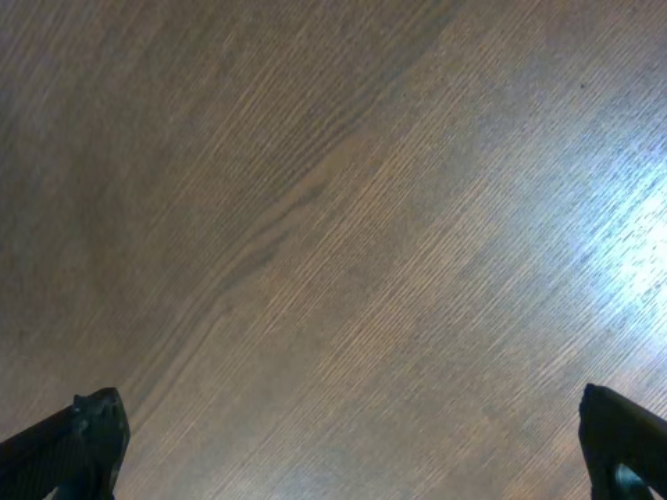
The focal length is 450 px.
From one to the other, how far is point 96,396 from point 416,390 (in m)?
0.234

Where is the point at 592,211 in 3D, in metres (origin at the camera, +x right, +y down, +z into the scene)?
(0.155, -0.023, 0.264)

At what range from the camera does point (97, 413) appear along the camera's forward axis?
8.8 centimetres

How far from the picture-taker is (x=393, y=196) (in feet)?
0.889

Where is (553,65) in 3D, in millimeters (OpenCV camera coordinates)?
(125, -105, 252)

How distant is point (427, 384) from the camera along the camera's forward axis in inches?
11.45

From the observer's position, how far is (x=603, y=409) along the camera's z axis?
82 mm

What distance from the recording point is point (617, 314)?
0.274 meters

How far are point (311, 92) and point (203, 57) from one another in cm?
6.7

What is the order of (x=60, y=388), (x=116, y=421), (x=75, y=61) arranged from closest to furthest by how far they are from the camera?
1. (x=116, y=421)
2. (x=75, y=61)
3. (x=60, y=388)

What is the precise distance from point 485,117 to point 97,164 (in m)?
0.236

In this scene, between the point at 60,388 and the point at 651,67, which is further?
the point at 60,388

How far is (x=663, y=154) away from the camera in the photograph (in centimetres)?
25.6

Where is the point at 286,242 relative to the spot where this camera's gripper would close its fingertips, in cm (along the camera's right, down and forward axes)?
(-3.0, -3.9, 18.6)

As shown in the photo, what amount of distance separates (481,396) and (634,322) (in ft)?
0.344

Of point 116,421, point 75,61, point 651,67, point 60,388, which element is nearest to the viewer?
point 116,421

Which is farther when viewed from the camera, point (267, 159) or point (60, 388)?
point (60, 388)

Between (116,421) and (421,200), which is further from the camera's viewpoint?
(421,200)

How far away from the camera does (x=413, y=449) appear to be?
0.300m

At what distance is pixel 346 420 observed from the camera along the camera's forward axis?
29.9cm

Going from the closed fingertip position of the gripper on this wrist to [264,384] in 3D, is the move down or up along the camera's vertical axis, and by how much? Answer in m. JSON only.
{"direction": "down", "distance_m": 0.054}

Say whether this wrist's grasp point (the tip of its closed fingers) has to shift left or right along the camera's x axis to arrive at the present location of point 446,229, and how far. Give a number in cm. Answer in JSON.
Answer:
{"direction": "right", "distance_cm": 6.7}

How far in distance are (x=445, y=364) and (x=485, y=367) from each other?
1.01 inches

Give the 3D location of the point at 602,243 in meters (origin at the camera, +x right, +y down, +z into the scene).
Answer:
(0.162, -0.004, 0.267)

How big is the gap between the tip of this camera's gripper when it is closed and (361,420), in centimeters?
21.8

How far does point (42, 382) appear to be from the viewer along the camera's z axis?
30.9 cm

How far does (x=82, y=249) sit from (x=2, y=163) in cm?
7.2
